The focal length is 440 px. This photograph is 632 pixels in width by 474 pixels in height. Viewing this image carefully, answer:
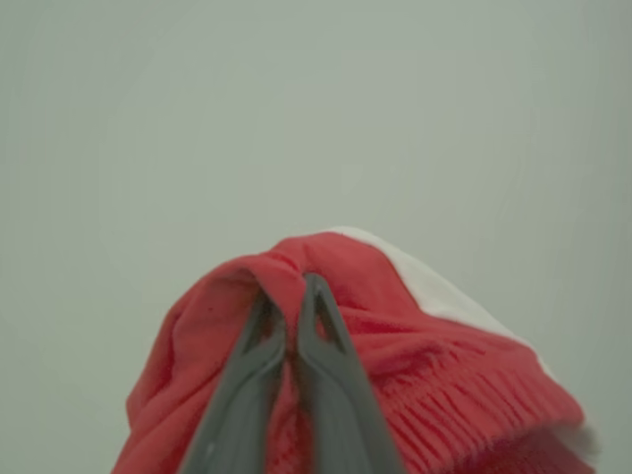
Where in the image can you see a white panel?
(436,288)

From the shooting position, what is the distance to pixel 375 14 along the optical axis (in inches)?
18.67

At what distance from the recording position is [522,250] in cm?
49.3

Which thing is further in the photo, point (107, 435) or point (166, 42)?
point (166, 42)

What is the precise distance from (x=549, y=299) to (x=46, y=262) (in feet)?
1.739

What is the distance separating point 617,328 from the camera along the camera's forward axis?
1.723ft

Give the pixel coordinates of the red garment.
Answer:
(472, 402)

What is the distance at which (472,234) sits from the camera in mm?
481

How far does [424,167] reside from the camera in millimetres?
476

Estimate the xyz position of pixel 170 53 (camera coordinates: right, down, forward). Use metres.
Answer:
(-0.142, -0.179, 0.425)

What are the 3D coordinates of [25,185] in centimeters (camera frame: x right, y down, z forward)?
(-27.0, -4.9, 38.3)

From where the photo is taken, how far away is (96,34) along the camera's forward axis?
412mm

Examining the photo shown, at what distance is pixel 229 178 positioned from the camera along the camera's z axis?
0.428m

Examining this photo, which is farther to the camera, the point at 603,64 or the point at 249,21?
the point at 603,64

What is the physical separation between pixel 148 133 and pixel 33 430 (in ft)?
0.981

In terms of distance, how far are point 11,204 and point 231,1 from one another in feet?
0.953

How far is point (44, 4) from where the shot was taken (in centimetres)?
40.8

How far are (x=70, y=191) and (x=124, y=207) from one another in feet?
0.170
